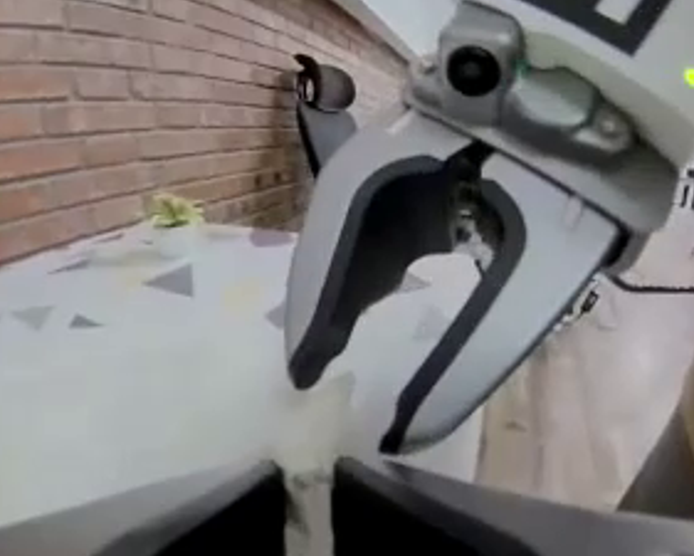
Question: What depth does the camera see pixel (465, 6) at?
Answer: I'd estimate 11 centimetres.

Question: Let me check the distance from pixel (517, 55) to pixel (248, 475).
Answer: It comes to 15 centimetres.

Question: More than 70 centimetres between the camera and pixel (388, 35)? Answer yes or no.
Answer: Yes

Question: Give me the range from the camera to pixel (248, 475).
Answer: Roughly 9 centimetres.

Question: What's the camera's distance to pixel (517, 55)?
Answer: Looks like 10 centimetres.

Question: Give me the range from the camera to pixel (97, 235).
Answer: 57 centimetres.

